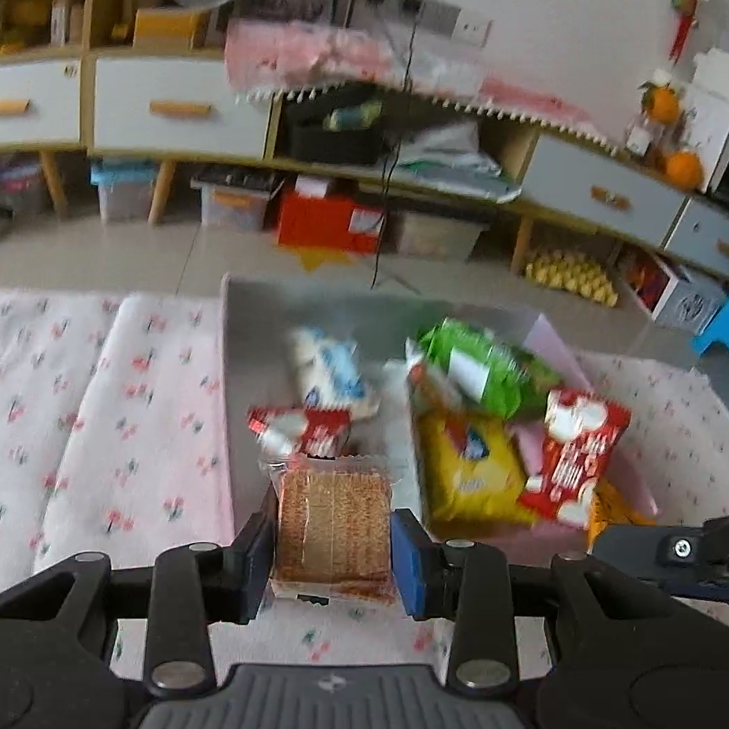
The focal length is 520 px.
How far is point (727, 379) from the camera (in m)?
1.141
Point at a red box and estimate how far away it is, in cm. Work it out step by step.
Pixel: (332, 221)
Edges: (279, 217), (382, 228)
Apparent size = √((382 - 279)² + (228 - 217)²) = 104 px
Physical size ≈ 22.3 cm
Distance from the camera = focal length · physical size / apparent size = 520 · 22.3 / 104 = 111.5 cm
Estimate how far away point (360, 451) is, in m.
0.267
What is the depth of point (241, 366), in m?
0.326
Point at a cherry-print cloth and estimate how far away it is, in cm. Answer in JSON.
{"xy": [7, 434], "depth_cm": 26.1}
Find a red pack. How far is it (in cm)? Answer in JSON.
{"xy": [586, 424], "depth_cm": 26.1}
